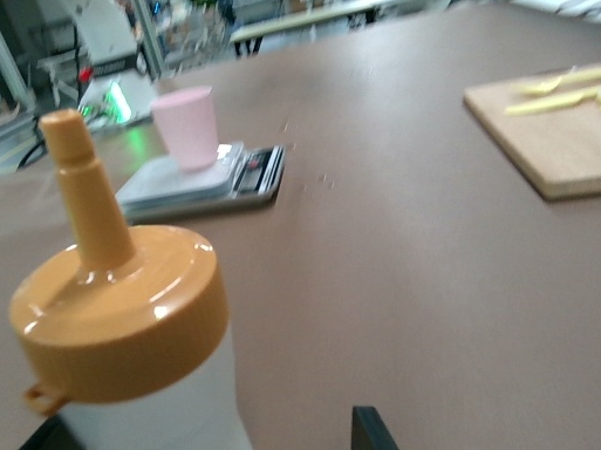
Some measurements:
(1) how far to strafe and how far to raise or lower to aim at the pink cup seen at (183, 113)
Solution: 6.4 centimeters left, then 17.2 centimeters up
(2) how much to move the arm left or right and up or down so it lines up with the bottle seen at (121, 320)
Solution: 1.7 centimeters left, then 5.3 centimeters up
(3) The pink cup seen at (183, 113): how far in front of the fingers, along the direction the hand points?
Solution: 36.9 centimeters
